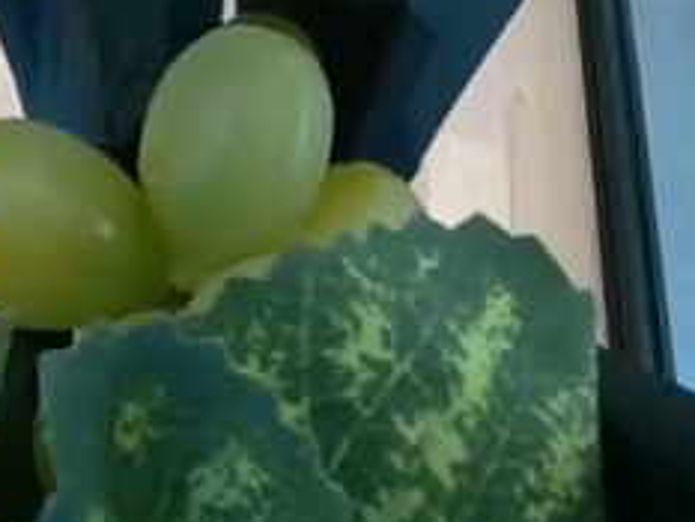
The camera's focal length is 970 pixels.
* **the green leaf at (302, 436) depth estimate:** 7cm
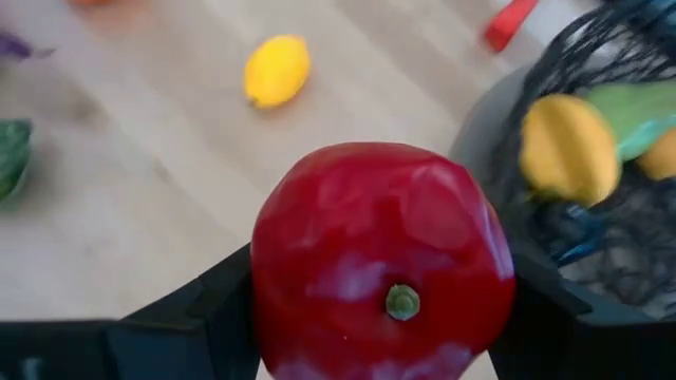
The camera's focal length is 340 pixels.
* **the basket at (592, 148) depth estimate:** 27cm
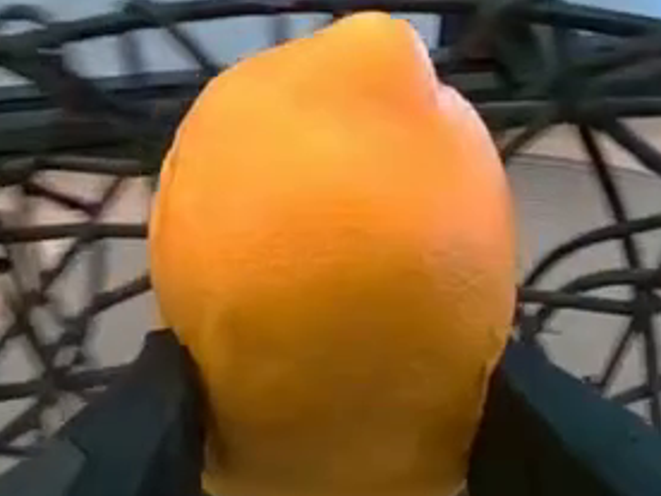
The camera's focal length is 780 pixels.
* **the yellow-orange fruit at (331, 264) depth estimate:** 8cm
